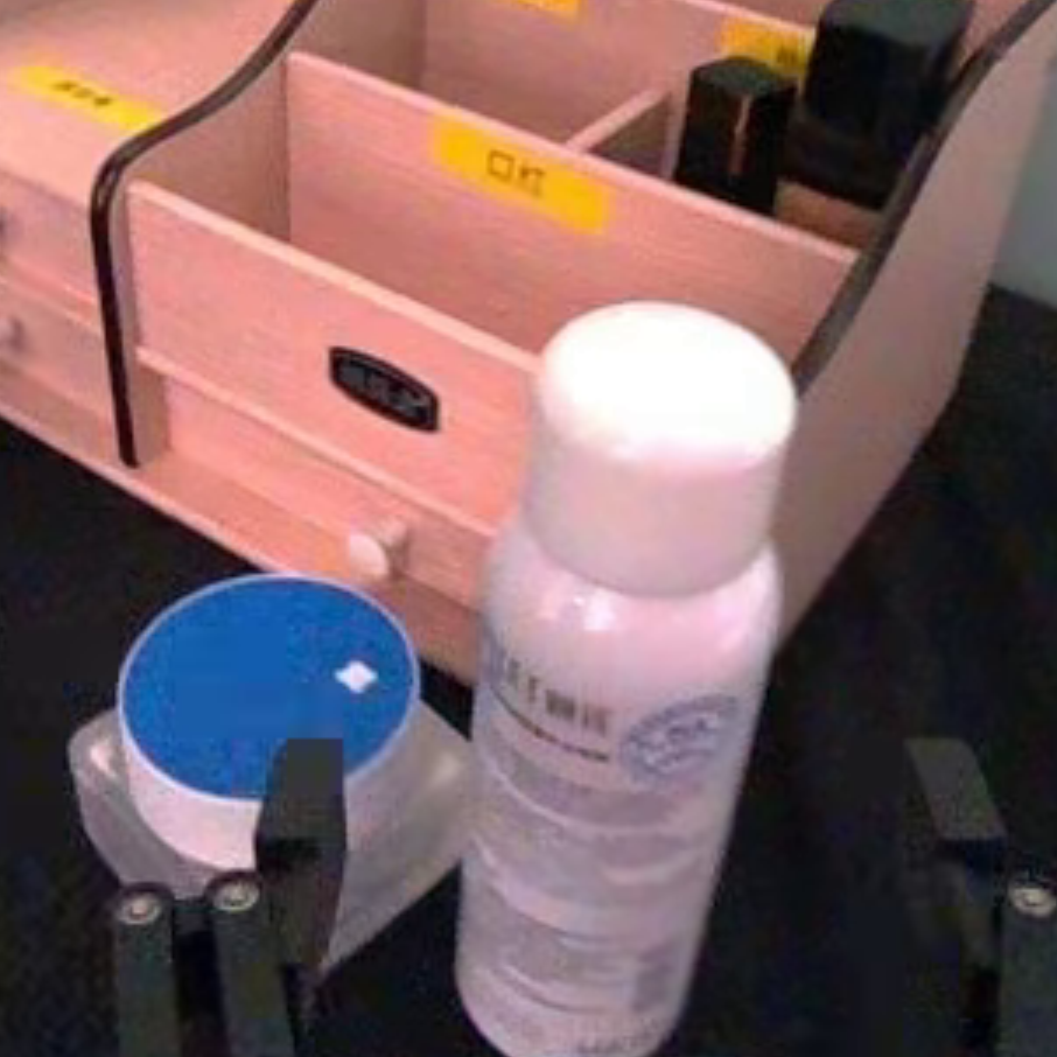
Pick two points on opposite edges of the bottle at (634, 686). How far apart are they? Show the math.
True size: about 4.2 cm
Endpoints: (478, 675), (761, 696)
Size in pixels = sqrt((761 - 478)^2 + (696 - 675)^2) = 284 px
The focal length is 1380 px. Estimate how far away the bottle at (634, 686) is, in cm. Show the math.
Depth = focal length * true size / size in pixels = 1380 * 4.2 / 284 = 20.4 cm
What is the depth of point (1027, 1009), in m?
0.12
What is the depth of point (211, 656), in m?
0.25
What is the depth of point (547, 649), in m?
0.19
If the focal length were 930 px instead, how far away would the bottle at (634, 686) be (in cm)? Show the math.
Depth = focal length * true size / size in pixels = 930 * 4.2 / 284 = 13.8 cm
